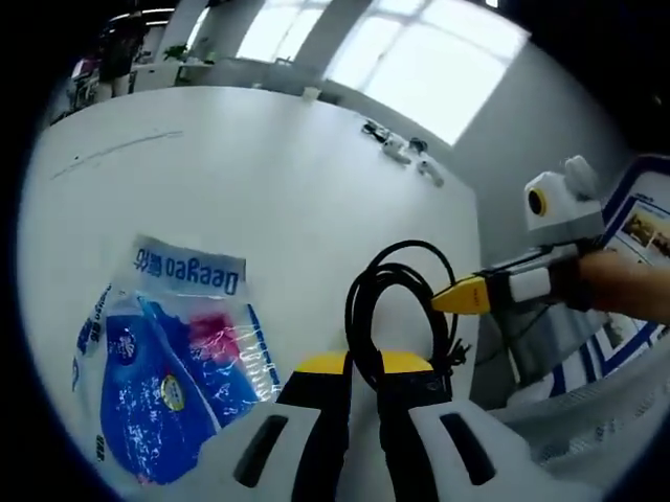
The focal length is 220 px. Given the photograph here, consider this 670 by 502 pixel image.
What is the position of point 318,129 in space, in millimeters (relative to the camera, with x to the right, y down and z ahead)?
(-113, -379, 576)

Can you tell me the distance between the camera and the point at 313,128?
0.562 metres

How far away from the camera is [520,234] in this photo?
1718 millimetres

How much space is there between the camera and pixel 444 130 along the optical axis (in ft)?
5.659

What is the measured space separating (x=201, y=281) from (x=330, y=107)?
136.2 cm

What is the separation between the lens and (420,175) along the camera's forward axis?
749 mm

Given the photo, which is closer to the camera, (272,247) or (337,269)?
(272,247)

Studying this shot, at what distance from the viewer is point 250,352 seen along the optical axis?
10.8cm

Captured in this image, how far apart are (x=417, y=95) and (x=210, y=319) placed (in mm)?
2340

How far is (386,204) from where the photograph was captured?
0.391 m

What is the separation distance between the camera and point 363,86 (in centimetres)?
184.6

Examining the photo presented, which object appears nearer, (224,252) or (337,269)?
(224,252)

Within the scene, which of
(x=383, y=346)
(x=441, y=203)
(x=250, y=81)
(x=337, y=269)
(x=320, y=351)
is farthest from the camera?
(x=250, y=81)

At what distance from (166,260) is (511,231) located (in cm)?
232.5

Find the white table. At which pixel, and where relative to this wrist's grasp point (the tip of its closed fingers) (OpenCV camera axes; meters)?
(283, 188), offset (-0.094, -0.140, 0.147)

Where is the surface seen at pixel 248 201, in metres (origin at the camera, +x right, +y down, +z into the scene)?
(-0.121, -0.062, 0.223)

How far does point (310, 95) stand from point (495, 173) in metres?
1.675

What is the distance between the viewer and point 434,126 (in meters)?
1.746
